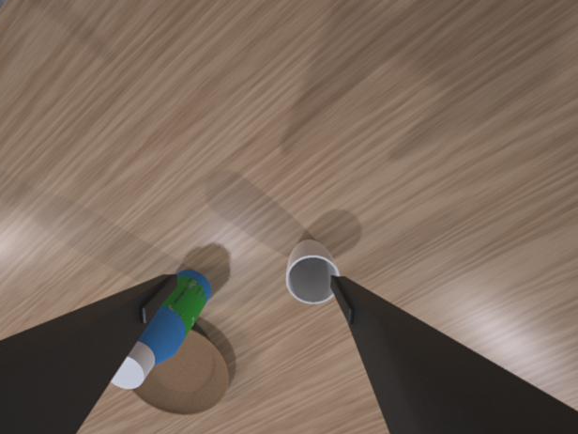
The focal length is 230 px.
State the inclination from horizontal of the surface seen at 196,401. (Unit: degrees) 33
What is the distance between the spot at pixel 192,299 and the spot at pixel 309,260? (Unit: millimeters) 123
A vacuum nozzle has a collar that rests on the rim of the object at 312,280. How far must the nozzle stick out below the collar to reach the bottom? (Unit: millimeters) 49
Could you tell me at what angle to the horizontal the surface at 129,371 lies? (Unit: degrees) 0
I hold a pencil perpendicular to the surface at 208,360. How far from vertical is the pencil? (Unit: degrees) 0
